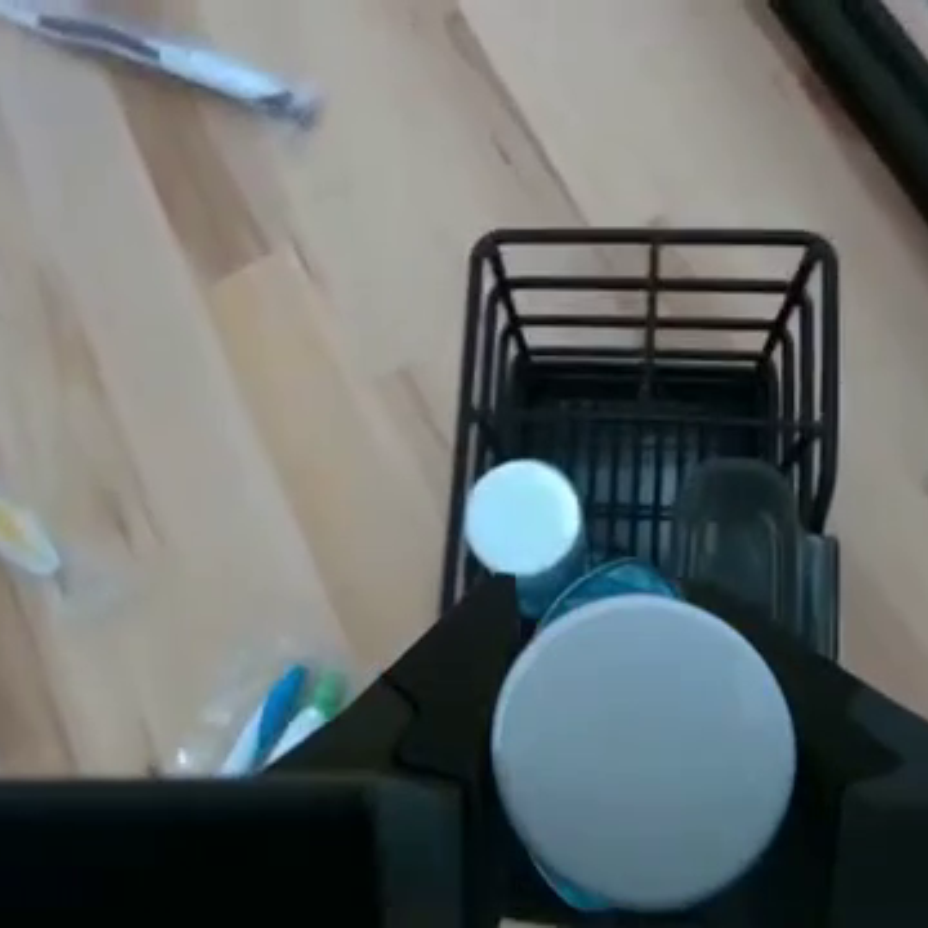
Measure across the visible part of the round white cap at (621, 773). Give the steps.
Actual span ≈ 2.3 cm
Edges: (538, 857), (749, 646)
Span in pixels = √((749 - 538)² + (857 - 646)²) = 298 px
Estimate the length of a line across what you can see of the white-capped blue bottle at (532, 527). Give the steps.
Actual span ≈ 2.2 cm
Edges: (487, 566), (573, 493)
Span in pixels = √((573 - 487)² + (566 - 493)²) = 113 px
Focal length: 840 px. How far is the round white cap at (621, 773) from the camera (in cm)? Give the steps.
Distance = focal length × actual span / span in pixels = 840 × 2.3 / 298 = 6.5 cm
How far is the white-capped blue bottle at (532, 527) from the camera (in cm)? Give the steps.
Distance = focal length × actual span / span in pixels = 840 × 2.2 / 113 = 16.4 cm
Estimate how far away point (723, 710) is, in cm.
6.6
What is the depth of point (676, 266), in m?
0.28
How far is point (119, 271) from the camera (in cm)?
30.3
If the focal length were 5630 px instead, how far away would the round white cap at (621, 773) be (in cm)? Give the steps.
Distance = focal length × actual span / span in pixels = 5630 × 2.3 / 298 = 43.5 cm
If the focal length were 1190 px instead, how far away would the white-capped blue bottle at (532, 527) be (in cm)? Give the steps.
Distance = focal length × actual span / span in pixels = 1190 × 2.2 / 113 = 23.2 cm
